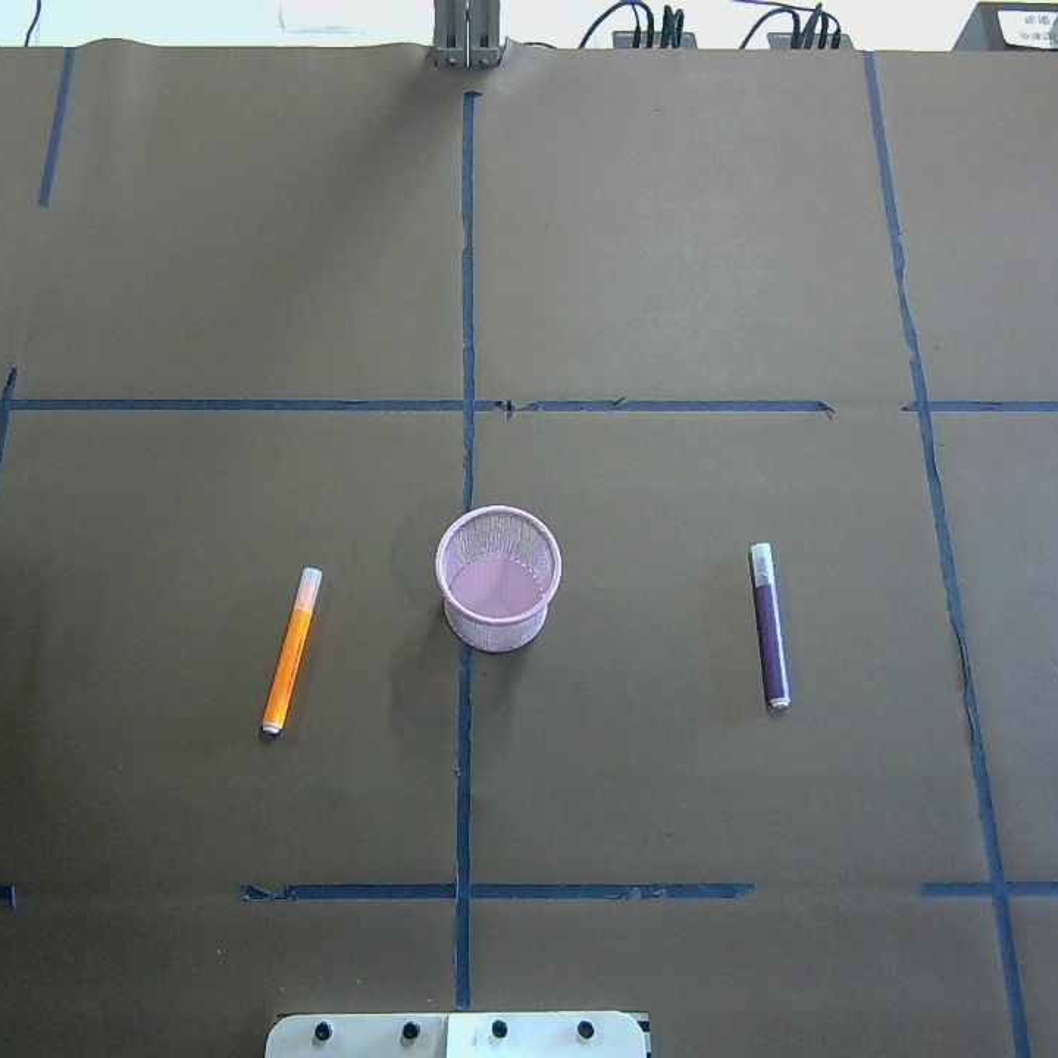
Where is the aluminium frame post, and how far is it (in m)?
(468, 33), 0.988 m
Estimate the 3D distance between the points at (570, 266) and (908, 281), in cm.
31.1
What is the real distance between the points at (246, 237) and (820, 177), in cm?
55.1
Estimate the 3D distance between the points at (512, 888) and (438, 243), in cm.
57.3
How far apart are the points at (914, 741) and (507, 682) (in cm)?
31.9
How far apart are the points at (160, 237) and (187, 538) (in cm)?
30.4
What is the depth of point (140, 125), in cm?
100.5
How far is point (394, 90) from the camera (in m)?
1.022
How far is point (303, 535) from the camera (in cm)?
85.7
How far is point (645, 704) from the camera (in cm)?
80.7
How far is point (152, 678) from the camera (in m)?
0.814
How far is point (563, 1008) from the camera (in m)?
0.727
